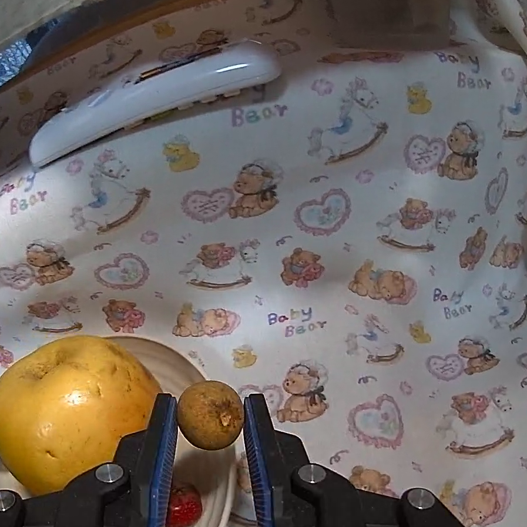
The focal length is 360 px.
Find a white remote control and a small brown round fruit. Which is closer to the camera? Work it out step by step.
White remote control: at (151, 97), depth ≈ 14.2 cm
Small brown round fruit: at (210, 415), depth ≈ 11.1 cm
Comparison: 11.1 < 14.2
Closer: small brown round fruit
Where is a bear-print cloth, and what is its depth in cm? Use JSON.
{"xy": [357, 268], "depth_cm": 23.3}
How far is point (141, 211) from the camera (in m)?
0.187
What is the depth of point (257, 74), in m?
0.132
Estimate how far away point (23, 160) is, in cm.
20.8
